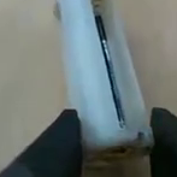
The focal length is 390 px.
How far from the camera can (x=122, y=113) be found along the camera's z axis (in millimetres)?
100

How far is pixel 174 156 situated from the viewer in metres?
0.084

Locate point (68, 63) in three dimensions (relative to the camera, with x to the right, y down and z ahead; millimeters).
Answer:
(-6, -8, 115)

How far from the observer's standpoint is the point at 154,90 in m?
0.128

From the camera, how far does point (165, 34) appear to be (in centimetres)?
14.1

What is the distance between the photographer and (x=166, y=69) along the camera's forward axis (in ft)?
0.437

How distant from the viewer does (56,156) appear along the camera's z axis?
3.06 inches

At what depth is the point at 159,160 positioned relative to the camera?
0.311 feet

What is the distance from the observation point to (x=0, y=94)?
11.6 cm

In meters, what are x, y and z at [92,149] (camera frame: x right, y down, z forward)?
(0.001, 0.015, 0.097)

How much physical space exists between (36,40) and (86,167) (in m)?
0.045

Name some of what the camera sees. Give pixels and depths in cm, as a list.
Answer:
- white cylinder [98,66]: 10.7 cm

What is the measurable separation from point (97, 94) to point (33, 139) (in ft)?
0.077

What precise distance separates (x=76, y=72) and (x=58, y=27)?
0.030m

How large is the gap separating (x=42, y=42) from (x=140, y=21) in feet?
0.125
